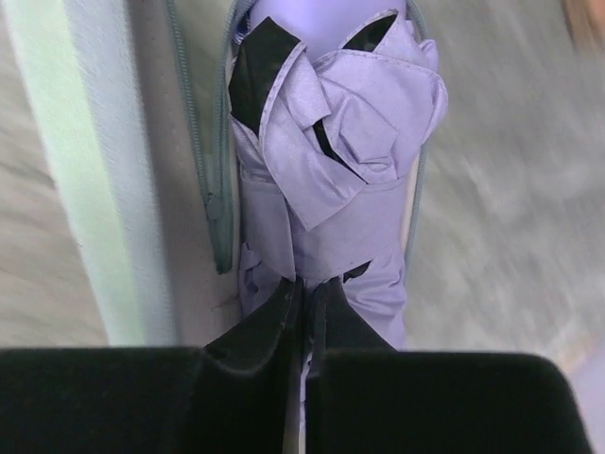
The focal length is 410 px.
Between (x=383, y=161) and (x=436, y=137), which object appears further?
(x=436, y=137)

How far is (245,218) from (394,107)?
0.191ft

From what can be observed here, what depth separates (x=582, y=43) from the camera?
0.186 meters

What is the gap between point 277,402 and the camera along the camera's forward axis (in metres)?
0.060

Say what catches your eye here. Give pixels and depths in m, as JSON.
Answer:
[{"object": "case", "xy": [81, 189], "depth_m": 0.159}, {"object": "grey-green zip", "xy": [221, 208], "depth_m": 0.173}, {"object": "umbrella", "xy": [337, 161], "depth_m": 0.117}]

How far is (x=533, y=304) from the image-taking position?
0.265m

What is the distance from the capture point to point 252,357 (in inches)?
2.82

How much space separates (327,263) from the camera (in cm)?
13.1

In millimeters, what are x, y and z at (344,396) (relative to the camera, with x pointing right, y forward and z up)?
(3, 32, -13)

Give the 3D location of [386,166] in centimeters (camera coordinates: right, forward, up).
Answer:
(2.6, 12.4, 1.8)

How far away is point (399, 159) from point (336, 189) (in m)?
0.027

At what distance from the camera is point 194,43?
0.151 metres

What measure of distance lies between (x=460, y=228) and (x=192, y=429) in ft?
0.684

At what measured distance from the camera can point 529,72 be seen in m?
0.189

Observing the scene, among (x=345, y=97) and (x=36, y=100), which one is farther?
(x=36, y=100)

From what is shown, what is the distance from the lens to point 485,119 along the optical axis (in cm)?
19.4

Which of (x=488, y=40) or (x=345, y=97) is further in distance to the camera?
(x=488, y=40)

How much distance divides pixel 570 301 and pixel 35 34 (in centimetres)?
32.8
